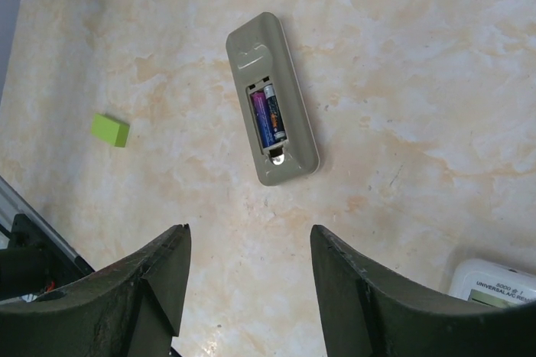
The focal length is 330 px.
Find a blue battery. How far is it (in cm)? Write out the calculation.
Location: (267, 134)
Edges: (256, 92), (269, 145)
Size in the image = √((269 - 256)² + (145 - 92)²) = 55 px
Physical size ≈ 4.3 cm
Depth = focal length · physical size / size in the image = 330 · 4.3 / 55 = 25.8 cm
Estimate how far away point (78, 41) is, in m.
0.419
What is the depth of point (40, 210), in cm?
46.3
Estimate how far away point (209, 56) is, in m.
0.306
